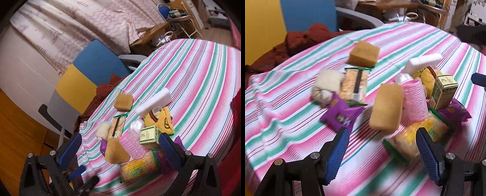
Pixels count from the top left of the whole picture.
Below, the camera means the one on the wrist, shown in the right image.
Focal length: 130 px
Along the viewing direction, how far away is the striped tablecloth located at (277, 120)?
Answer: about 21.3 cm
Which has the larger distance to the camera, the yellow plush located at (426, 76) or the rust-red cloth located at (299, 40)?
Answer: the rust-red cloth
Note to self: check how much farther the spot at (460, 44) is from the camera than the white foam block located at (422, 63).
Answer: about 19.3 cm
Can you tell how far the spot at (297, 113) is from the camera?
Answer: about 23.6 cm
how far is the yellow plush located at (426, 76) from the white foam block located at (422, 63) in real life
Answer: about 3.3 cm
In this picture, how far from the camera is the white cloth ball located at (326, 87)?
Answer: about 22.5 cm
Which is nearer to the camera, would you say: the spot at (429, 186) or the green box located at (443, 92)?
Answer: the spot at (429, 186)
